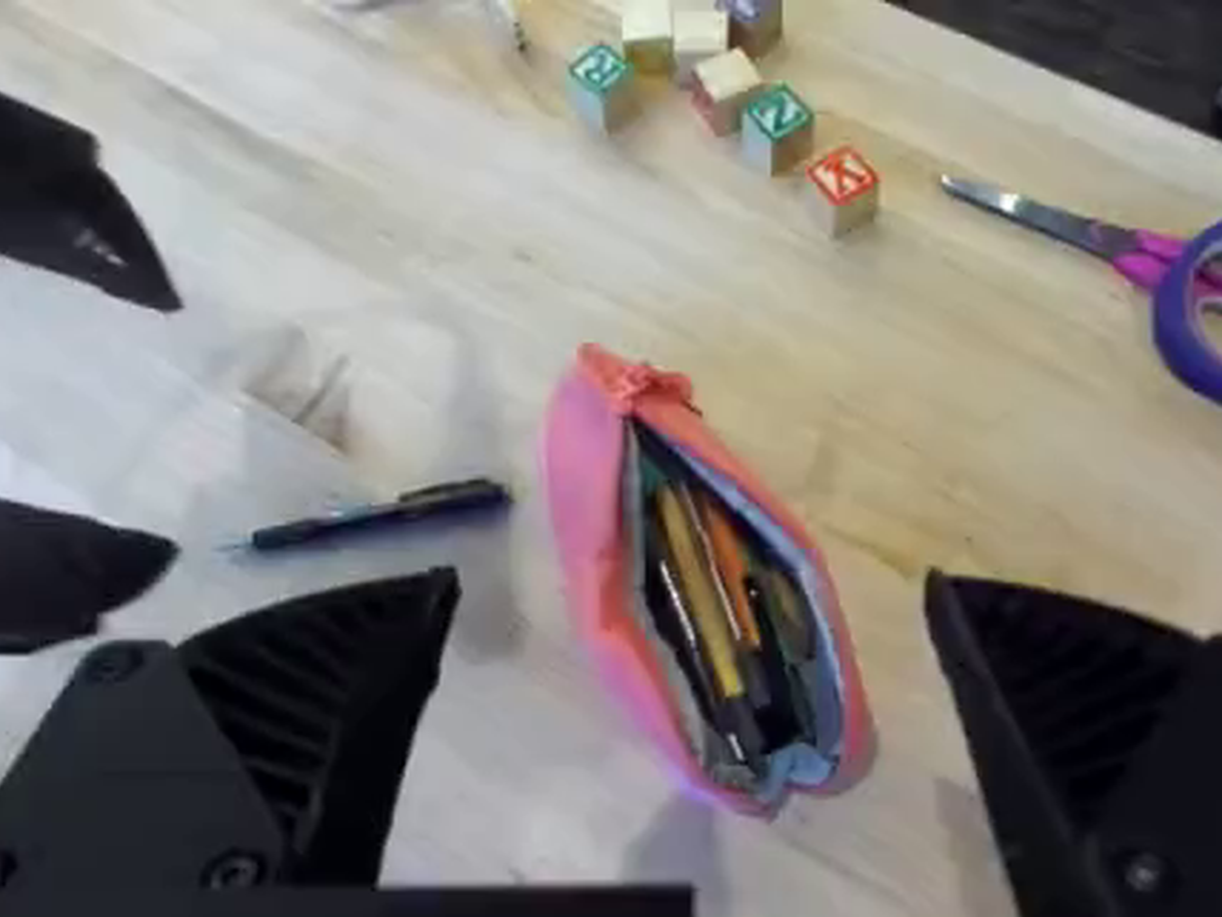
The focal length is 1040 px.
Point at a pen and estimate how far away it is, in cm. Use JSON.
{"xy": [475, 495], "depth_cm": 52.6}
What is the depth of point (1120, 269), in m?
0.556
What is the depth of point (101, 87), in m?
0.650
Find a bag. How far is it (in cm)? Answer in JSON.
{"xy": [703, 598], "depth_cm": 47.0}
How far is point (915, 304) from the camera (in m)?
0.560
